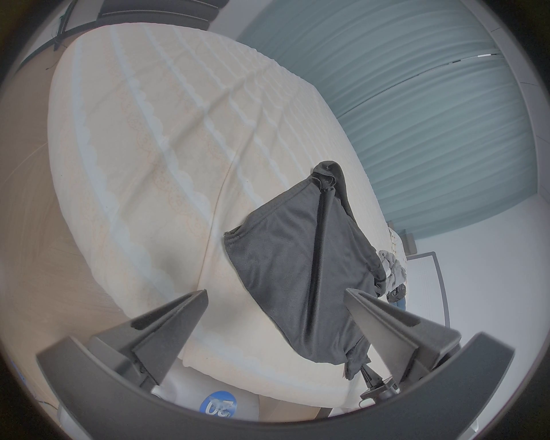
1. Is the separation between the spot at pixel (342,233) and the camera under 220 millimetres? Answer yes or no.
no
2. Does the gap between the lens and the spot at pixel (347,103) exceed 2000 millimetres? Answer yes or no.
no
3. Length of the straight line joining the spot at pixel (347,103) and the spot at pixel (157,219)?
approx. 1685 millimetres
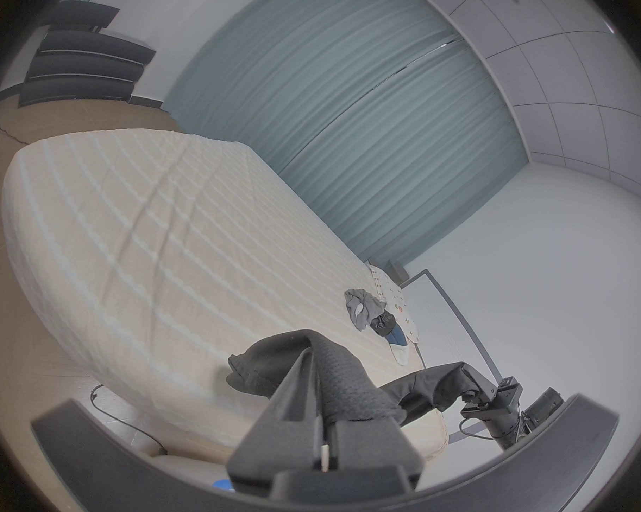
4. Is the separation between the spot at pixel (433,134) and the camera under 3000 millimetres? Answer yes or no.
yes
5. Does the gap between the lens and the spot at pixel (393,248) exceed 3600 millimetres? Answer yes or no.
no
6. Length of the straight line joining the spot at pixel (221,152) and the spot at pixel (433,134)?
approx. 1804 millimetres
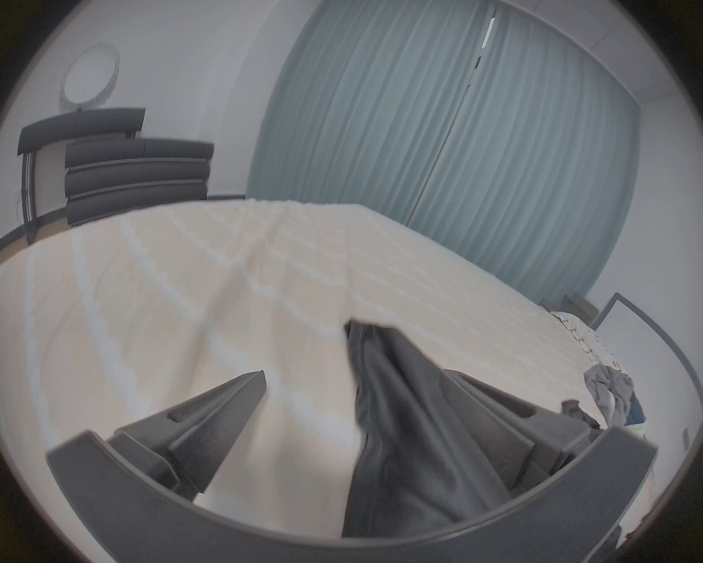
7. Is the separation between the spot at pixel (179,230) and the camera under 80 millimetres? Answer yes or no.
no
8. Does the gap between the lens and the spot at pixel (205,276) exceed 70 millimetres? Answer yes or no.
yes
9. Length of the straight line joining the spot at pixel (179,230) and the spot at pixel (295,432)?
approx. 281 millimetres
